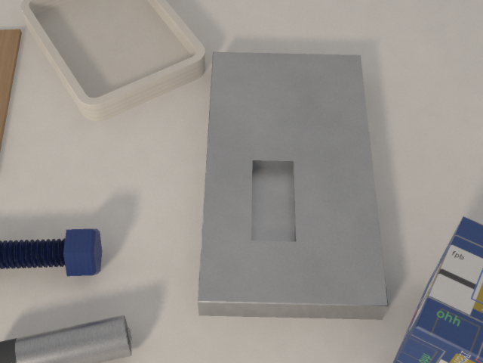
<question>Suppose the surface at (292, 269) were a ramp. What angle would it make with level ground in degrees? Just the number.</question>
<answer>0</answer>
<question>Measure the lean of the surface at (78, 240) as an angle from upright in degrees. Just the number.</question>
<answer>90</answer>
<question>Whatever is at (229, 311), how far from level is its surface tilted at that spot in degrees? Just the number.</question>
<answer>90</answer>
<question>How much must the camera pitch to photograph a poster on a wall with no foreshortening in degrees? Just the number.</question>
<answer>55</answer>
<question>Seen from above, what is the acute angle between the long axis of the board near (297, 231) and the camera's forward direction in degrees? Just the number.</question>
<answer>0</answer>
